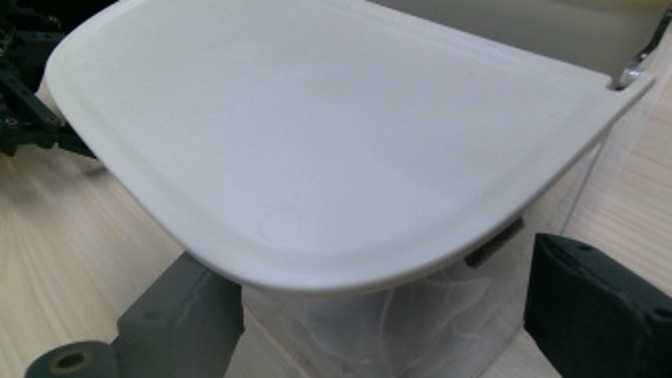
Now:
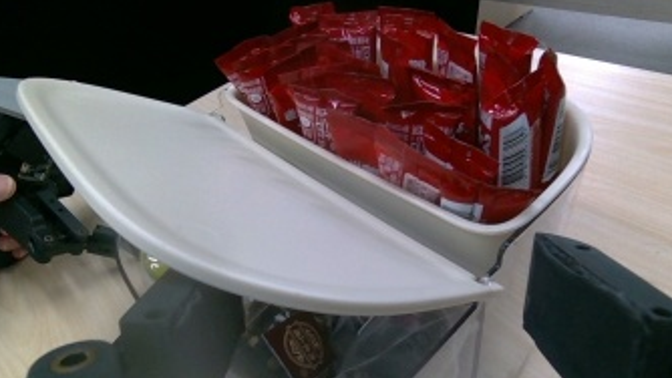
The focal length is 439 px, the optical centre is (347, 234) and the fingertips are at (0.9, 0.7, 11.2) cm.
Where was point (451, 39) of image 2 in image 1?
out of view
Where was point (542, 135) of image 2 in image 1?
out of view
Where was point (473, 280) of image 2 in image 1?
[608, 88]
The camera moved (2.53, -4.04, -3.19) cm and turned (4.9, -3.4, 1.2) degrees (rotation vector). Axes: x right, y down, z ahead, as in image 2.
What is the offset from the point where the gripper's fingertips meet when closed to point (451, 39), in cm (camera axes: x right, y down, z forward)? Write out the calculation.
In image 1: out of view, so can't triangulate
Depth by eye ≈ 16.1 cm
Right of the camera = (x - centre x) * depth / focal length = (451 - 347) * 16.1 / 439 = 3.8 cm
Down from the camera = (y - centre y) * depth / focal length = (39 - 234) * 16.1 / 439 = -7.2 cm
Offset = (right, down, depth) - fingertips = (3.8, -7.2, 16.1) - (0.9, 0.7, 11.2) = (2.9, -7.9, 4.9) cm
Is that point where the fingertips would close? no
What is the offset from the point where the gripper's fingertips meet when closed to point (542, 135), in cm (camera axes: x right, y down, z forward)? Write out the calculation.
In image 1: out of view, so can't triangulate
Depth by eye ≈ 13.9 cm
Right of the camera = (x - centre x) * depth / focal length = (542 - 347) * 13.9 / 439 = 6.2 cm
Down from the camera = (y - centre y) * depth / focal length = (135 - 234) * 13.9 / 439 = -3.1 cm
Offset = (right, down, depth) - fingertips = (6.2, -3.1, 13.9) - (0.9, 0.7, 11.2) = (5.3, -3.8, 2.7) cm
Is that point where the fingertips would close? no
